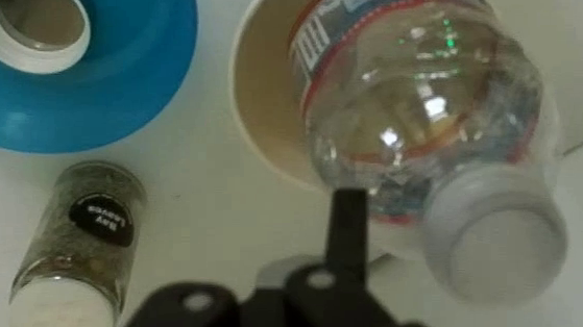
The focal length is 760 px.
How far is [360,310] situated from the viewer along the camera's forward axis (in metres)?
0.113

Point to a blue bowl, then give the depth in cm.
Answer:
[138, 58], 32.9 cm

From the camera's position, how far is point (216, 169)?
37.7 centimetres

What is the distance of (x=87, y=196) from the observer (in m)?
0.345

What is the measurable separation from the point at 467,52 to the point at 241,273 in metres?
0.262

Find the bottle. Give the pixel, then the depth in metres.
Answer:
(409, 74), 0.177 metres

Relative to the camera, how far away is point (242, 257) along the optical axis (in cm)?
40.8

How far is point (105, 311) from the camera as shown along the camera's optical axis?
0.310 m

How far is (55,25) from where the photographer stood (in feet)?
1.085

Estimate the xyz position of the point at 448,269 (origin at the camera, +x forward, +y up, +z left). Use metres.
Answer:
(0.152, -0.021, -0.032)

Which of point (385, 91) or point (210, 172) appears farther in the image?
point (210, 172)

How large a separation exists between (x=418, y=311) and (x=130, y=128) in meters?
0.169

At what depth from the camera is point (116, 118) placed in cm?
32.1

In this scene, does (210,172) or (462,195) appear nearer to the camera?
(462,195)

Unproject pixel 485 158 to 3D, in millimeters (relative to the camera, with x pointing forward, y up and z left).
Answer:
(163, 1, -42)

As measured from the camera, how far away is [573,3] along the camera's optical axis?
33.5 centimetres

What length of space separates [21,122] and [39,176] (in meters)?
0.063

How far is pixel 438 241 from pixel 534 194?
0.070 feet

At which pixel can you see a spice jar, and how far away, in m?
(80, 246), 0.320 m
